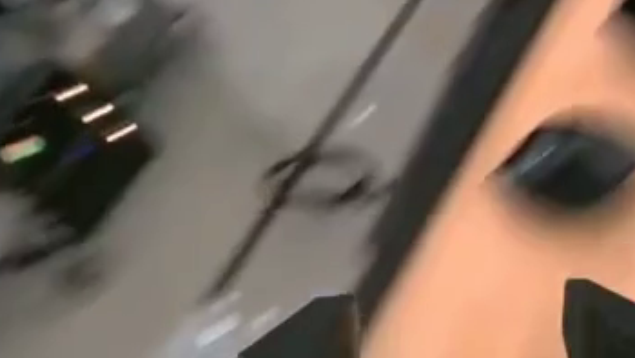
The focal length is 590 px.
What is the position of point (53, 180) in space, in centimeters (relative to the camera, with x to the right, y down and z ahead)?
(-94.1, 0.9, 227.6)

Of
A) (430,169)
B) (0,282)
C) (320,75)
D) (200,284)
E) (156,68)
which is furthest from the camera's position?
(156,68)

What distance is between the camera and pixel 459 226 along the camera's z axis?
441 millimetres

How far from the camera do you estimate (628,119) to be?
1.359 ft

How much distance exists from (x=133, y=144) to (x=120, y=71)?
0.439 m

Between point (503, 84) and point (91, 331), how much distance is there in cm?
187.0

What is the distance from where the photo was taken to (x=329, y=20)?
2.349 meters

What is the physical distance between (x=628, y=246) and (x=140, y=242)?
199.5 cm

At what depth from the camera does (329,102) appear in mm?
2045

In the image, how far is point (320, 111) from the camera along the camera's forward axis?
203.6 centimetres

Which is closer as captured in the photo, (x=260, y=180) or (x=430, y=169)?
(x=430, y=169)

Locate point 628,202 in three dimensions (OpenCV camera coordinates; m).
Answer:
(0.214, 0.016, 0.378)

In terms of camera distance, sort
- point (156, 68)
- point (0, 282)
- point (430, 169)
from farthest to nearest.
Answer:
point (156, 68) > point (0, 282) > point (430, 169)

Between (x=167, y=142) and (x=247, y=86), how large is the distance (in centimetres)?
39.5

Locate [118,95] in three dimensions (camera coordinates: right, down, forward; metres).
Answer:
(-0.853, -0.362, 2.729)

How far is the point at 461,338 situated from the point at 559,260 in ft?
0.281

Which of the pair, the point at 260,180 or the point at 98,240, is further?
the point at 98,240

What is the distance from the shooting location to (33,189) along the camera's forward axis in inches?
88.33

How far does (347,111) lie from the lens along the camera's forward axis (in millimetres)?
1957

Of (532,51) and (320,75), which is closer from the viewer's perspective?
(532,51)

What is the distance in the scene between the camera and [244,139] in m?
2.188

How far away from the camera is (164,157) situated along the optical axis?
241.1 cm

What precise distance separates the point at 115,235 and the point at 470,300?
2.061 meters
